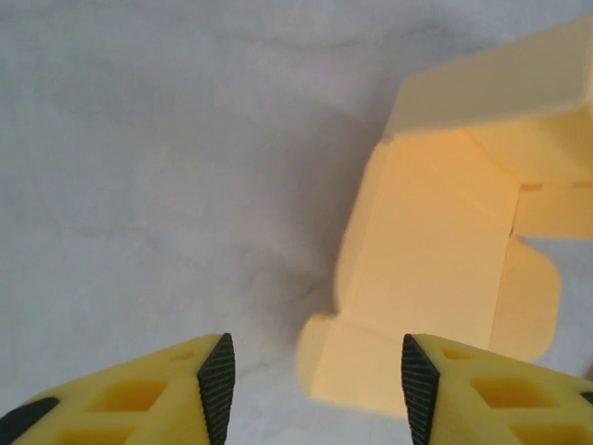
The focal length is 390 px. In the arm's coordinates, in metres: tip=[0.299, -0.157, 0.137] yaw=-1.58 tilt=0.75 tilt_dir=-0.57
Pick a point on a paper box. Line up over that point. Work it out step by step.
Paper box: at (510, 142)
Going straight down, the gripper lands at: (209, 310)
Offset right in the image ≈ 0.168 m
Offset up in the image ≈ 0.097 m
Image right, in the arm's axes = (cos(yaw), sin(yaw)) = (cos(-1.58), sin(-1.58)) = (-0.009, -1.000)
Image up, in the arm's axes = (-sin(yaw), cos(yaw)) = (1.000, -0.009)
Move = offset right · image right + offset up · image up = 0.168 · (-0.009, -1.000) + 0.097 · (1.000, -0.009) = (0.095, -0.169) m
Target = tip + move = (0.299, -0.157) + (0.095, -0.169) = (0.394, -0.326) m
Distance to move = √(0.095² + (-0.169)²) = 0.194 m
Lined up to begin with (within 0.02 m)? 0.194 ≥ 0.02, so no
